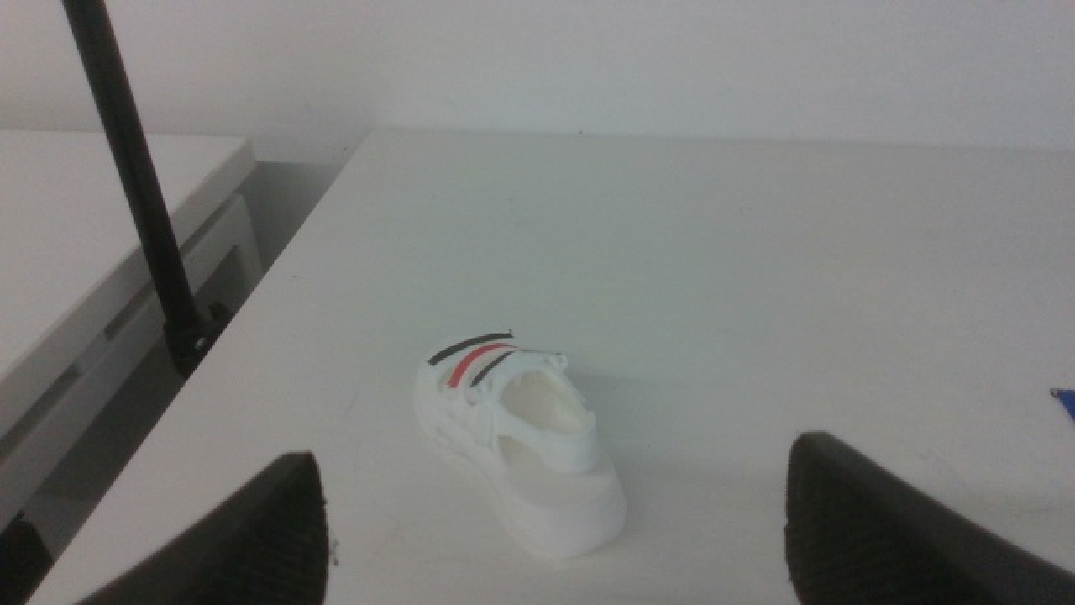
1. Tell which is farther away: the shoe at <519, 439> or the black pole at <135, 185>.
black pole
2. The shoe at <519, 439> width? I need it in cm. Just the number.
5.2
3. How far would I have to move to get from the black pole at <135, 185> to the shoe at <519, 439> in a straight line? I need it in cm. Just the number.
30.6
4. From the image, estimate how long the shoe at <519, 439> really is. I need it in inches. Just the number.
4.1
